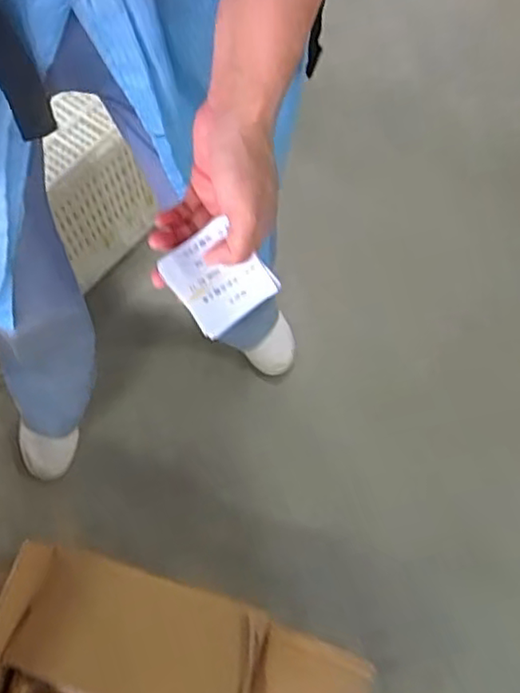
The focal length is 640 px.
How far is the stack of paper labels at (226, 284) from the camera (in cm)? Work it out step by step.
Edge pixels: (188, 238), (246, 315)
Actual size ≈ 6.6 cm
Size in the image = √((246 - 188)² + (315 - 238)²) = 96 px
Distance from the camera = focal length × actual size / size in the image = 640 × 6.6 / 96 = 44.0 cm
